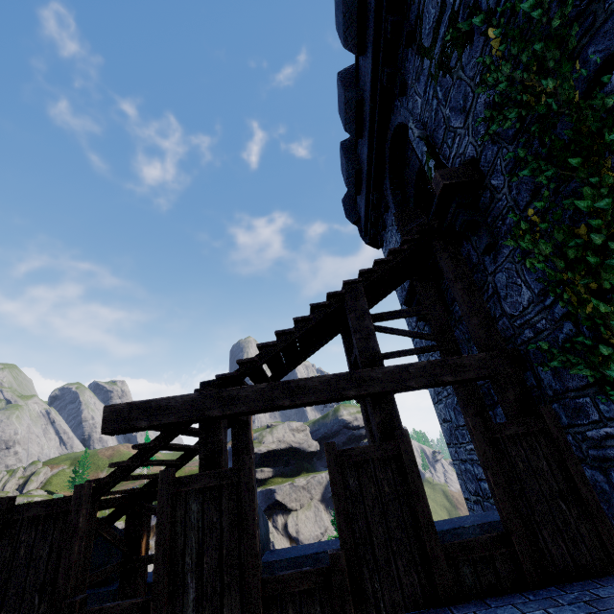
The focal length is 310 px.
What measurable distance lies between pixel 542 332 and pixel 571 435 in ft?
4.67

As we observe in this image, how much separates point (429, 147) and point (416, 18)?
247 centimetres

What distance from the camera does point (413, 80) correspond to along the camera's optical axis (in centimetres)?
693

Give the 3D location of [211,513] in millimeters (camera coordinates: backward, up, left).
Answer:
(-3641, -2452, 1132)

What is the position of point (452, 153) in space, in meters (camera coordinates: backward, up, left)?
(-5.86, 2.92, -2.77)

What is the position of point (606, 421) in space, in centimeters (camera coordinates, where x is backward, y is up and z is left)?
(-358, -134, -350)

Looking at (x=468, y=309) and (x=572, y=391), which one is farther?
(x=468, y=309)

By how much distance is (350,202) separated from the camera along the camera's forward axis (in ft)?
48.6

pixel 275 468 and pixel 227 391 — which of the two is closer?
pixel 227 391

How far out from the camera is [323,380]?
460 cm

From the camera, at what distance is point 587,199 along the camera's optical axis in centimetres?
315

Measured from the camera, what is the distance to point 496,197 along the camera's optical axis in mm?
4789

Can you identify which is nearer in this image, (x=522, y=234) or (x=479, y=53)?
(x=522, y=234)

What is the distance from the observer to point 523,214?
14.0 feet

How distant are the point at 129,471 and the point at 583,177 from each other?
6.80m

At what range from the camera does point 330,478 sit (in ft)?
12.2

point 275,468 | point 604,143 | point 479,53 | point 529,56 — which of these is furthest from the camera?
point 275,468

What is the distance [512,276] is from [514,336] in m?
1.00

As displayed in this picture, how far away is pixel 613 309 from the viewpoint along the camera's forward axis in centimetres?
308

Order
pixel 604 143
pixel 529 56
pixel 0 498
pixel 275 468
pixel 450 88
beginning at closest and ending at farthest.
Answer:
pixel 604 143 → pixel 529 56 → pixel 0 498 → pixel 450 88 → pixel 275 468

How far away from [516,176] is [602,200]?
53.8 inches

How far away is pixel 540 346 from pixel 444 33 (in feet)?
17.9

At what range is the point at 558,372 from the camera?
4195mm
